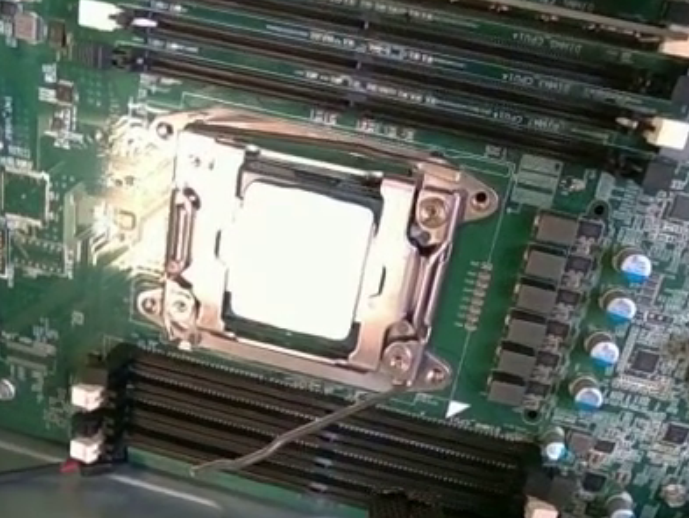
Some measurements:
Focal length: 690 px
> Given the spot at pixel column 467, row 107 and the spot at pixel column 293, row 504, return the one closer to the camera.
the spot at pixel column 467, row 107
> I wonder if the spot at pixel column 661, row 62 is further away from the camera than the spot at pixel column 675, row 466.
no
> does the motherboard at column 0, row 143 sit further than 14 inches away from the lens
no
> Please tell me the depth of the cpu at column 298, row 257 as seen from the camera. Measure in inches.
8.0 inches
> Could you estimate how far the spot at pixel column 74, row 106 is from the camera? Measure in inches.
8.3 inches
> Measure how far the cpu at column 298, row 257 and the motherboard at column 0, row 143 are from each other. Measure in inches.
4.0 inches
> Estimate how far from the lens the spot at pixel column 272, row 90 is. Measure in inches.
7.7 inches
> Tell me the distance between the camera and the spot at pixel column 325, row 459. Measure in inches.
8.8 inches
